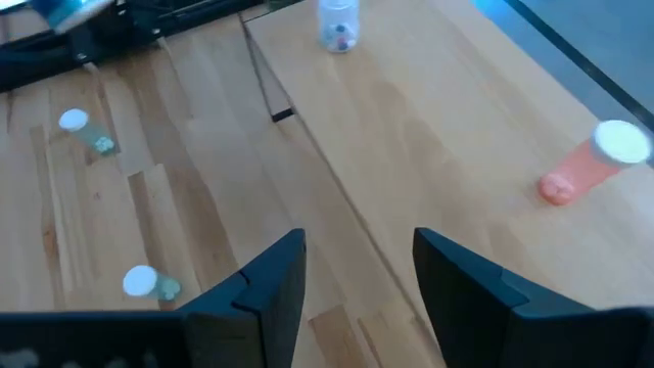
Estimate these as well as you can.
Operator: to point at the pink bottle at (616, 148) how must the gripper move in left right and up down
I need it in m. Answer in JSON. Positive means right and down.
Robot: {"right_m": 0.133, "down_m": -0.014}
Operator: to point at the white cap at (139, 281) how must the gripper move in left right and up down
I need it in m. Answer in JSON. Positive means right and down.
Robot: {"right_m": -0.182, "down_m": 0.125}
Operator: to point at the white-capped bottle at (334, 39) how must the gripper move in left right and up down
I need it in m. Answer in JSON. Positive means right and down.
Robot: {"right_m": -0.011, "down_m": -0.073}
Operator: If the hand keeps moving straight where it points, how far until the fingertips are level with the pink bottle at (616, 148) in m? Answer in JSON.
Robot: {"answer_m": 0.068}
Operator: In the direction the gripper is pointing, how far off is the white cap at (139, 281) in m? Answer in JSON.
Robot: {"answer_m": 0.145}
